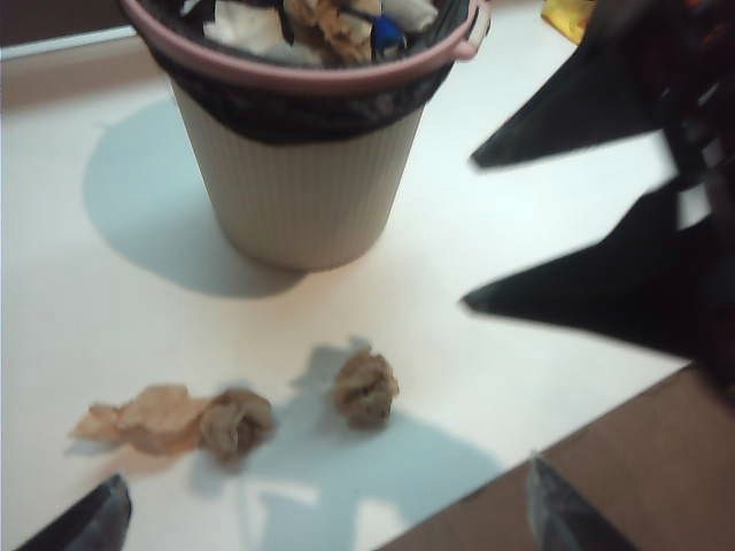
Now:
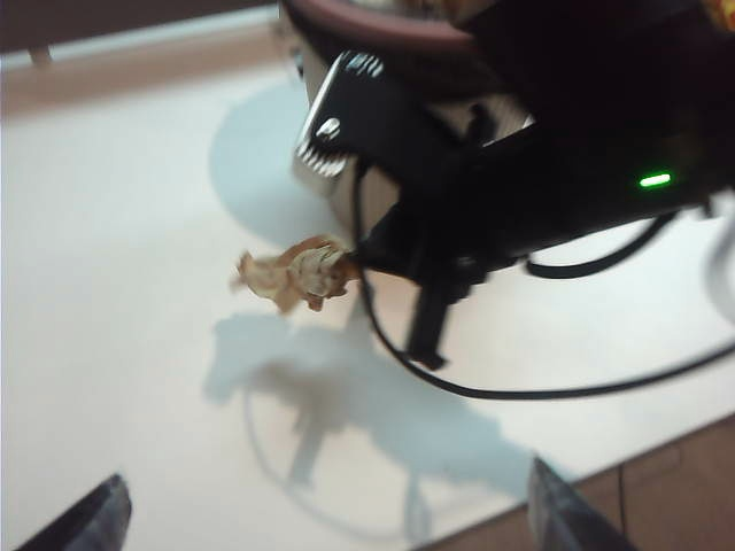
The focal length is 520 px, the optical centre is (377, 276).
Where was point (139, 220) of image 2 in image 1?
[6, 264]
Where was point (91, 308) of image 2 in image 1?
out of view
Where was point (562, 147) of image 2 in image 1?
moved
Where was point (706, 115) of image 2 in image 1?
moved
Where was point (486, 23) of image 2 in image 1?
moved
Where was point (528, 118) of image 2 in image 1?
moved
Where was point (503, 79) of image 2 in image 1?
moved
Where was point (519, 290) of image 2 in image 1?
[422, 307]
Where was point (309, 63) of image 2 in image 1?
[180, 95]
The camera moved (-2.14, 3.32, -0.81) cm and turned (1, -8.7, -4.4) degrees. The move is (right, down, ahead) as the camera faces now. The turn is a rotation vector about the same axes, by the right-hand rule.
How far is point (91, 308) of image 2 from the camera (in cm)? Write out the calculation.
Same point in image 1: out of view, so can't triangulate
Depth by eye ≈ 50.5 cm
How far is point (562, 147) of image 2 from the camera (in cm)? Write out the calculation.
Same point in image 1: it moved, so can't triangulate
Depth by eye ≈ 20.6 cm
